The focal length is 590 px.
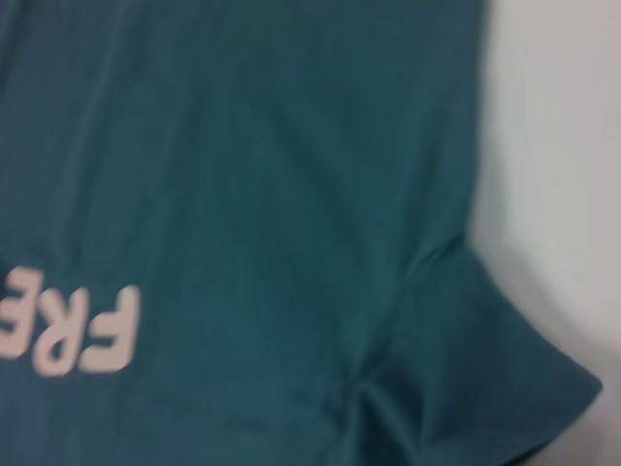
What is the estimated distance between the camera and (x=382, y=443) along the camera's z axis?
25.9 centimetres

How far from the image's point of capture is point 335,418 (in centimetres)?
26.6

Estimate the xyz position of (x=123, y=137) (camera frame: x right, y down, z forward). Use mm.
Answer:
(-121, -61, 372)

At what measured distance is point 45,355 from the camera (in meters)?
0.346

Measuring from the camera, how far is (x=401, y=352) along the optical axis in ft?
0.876

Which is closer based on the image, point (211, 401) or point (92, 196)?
point (211, 401)

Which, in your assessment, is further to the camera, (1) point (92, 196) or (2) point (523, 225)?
(1) point (92, 196)

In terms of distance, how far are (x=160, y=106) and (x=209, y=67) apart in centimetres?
3.9

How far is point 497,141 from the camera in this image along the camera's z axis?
0.922ft

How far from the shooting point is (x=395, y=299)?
0.272 metres

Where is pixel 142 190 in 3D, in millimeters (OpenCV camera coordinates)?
(-104, -26, 353)

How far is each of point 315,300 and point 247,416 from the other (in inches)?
2.53

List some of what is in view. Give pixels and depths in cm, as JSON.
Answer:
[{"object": "shirt", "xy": [243, 194], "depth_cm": 32.5}]

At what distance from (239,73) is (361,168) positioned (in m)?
0.106

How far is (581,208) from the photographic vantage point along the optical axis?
0.258 metres

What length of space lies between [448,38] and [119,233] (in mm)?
215

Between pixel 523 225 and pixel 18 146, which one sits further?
pixel 18 146

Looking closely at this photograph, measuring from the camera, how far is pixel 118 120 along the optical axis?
0.378m
